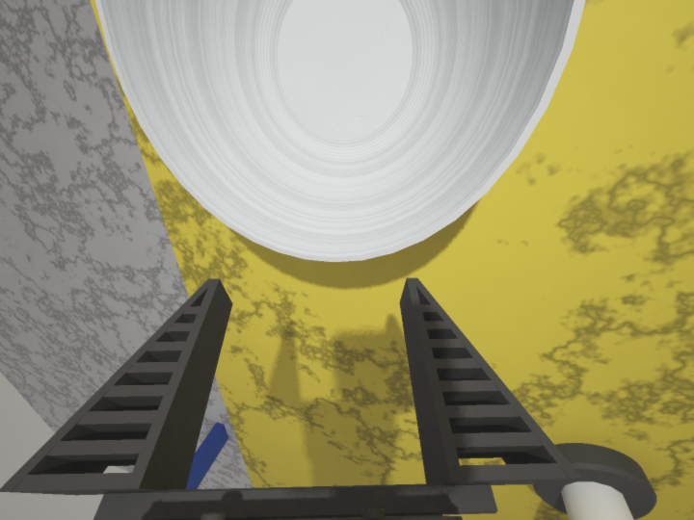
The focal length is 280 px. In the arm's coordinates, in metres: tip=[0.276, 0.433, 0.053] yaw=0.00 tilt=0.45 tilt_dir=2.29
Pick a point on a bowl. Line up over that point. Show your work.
Bowl: pixel (338, 108)
Where the gripper would land: (351, 236)
Error right in the picture ≈ -0.023 m
Error up in the picture ≈ 0.063 m
Picture right, in the arm's axes = (cos(yaw), sin(yaw)) = (cos(0.00), sin(0.00)) = (1.000, 0.000)
Picture up, in the arm's axes = (-sin(yaw), cos(yaw)) = (0.000, 1.000)
Move = error right × picture right + error up × picture up = -0.023 × (1.000, 0.000) + 0.063 × (0.000, 1.000) = (-0.023, 0.063) m
Target = tip + move = (0.276, 0.433) + (-0.023, 0.063) = (0.253, 0.496) m
Length of the move = √((-0.023)² + 0.063²) = 0.067 m
Lined up to begin with (within 0.02 m)? 0.067 ≥ 0.02, so no
